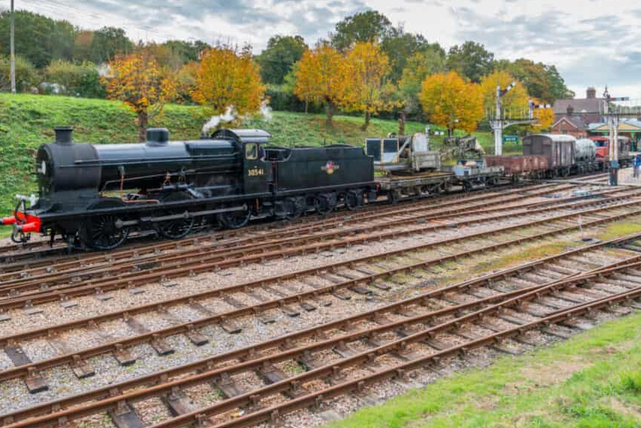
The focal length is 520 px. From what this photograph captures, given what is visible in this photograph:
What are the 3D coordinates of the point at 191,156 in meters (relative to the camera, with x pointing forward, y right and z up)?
(16.37, -4.04, 1.80)

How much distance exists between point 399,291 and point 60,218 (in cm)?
894

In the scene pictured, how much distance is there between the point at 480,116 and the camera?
4860 centimetres

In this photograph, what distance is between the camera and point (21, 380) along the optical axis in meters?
7.63

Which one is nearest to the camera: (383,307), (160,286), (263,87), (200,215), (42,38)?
(383,307)

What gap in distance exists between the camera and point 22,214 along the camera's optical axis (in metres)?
13.7

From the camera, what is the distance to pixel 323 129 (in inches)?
1812

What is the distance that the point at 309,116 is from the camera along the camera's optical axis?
4969cm

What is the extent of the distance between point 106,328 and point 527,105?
55.9 metres

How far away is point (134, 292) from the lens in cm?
1126

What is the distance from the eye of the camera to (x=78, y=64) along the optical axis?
47960 millimetres

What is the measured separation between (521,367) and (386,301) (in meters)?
3.38

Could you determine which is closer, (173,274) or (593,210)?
(173,274)

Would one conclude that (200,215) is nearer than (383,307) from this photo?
No

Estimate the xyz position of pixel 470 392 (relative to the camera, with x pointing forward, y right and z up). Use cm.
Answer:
(699, 203, -241)

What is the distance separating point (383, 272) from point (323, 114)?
4320 cm

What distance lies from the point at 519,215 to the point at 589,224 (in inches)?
101

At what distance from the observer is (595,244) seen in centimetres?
1468

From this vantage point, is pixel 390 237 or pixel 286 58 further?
pixel 286 58

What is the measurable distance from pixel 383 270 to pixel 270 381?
5881 millimetres

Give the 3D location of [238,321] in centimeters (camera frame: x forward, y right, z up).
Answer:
(965, -151, -199)

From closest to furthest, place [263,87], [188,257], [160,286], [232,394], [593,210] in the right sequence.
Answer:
[232,394] → [160,286] → [188,257] → [593,210] → [263,87]

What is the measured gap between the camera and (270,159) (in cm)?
1948
